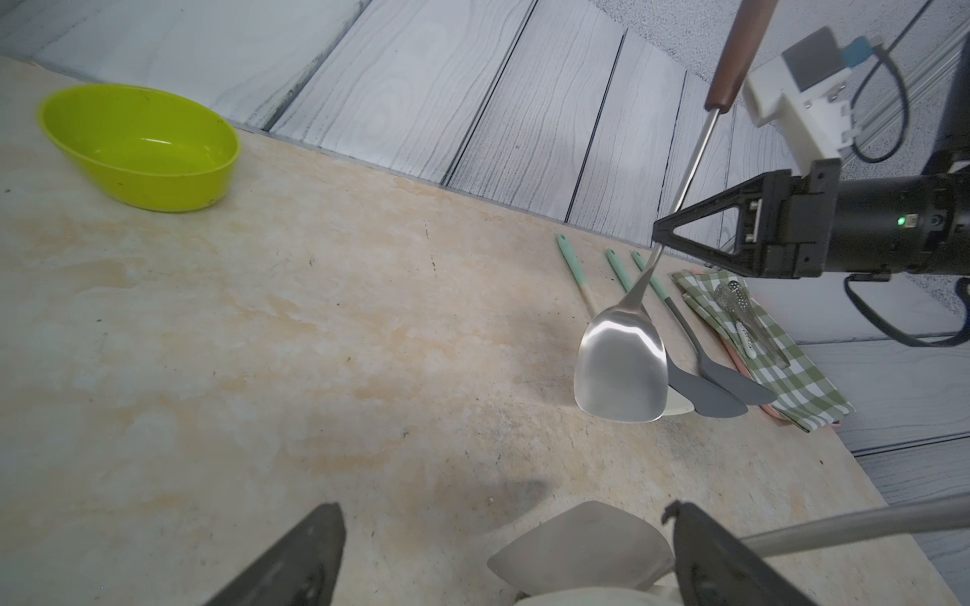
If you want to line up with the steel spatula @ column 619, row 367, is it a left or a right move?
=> right
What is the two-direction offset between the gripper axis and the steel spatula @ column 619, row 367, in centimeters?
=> right by 10.1 cm, then down by 6.9 cm
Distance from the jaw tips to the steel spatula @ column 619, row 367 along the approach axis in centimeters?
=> 17.0 cm
